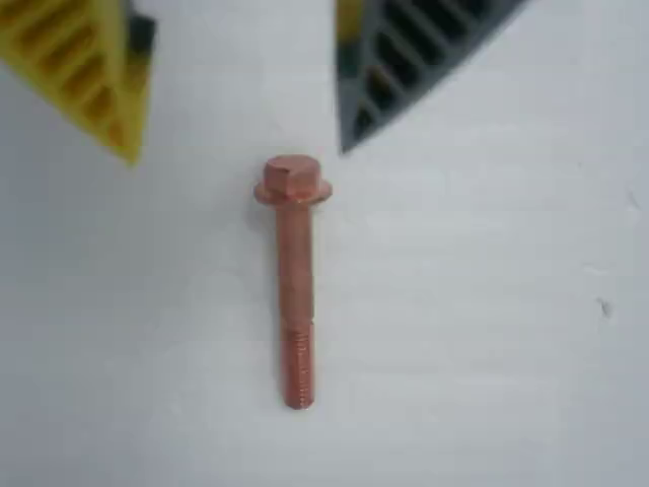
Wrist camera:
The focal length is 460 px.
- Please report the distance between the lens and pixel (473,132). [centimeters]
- 22cm
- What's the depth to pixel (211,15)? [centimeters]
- 21cm
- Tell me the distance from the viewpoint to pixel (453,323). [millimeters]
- 225mm
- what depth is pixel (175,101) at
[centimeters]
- 21cm
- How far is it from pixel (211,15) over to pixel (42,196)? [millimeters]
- 113mm
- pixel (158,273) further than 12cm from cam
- yes
